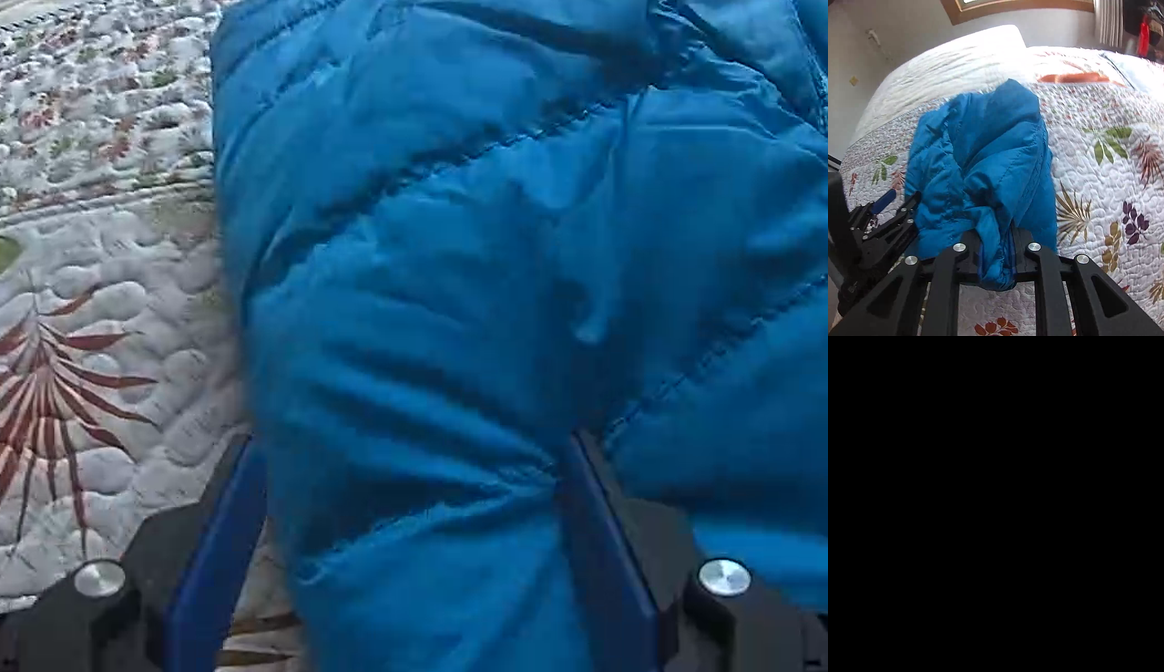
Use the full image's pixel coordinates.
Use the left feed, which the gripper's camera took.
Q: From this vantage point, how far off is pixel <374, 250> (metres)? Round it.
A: 0.15 m
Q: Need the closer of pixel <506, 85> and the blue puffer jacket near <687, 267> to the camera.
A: the blue puffer jacket near <687, 267>
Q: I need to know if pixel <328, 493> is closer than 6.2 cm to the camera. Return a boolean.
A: false
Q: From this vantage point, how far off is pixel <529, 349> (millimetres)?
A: 138 mm
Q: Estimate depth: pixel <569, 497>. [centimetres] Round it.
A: 12 cm
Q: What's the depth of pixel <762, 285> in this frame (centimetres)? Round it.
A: 13 cm
